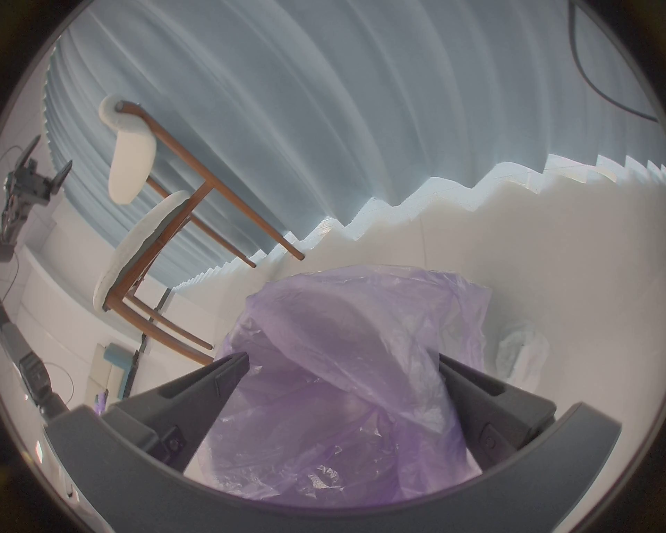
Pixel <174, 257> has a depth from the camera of 1229 mm.
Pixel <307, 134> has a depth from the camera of 382 mm.
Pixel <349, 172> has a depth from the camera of 485 mm.
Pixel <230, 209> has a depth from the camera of 612 mm.
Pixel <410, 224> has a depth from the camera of 454 mm.
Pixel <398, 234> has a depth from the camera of 457 mm.
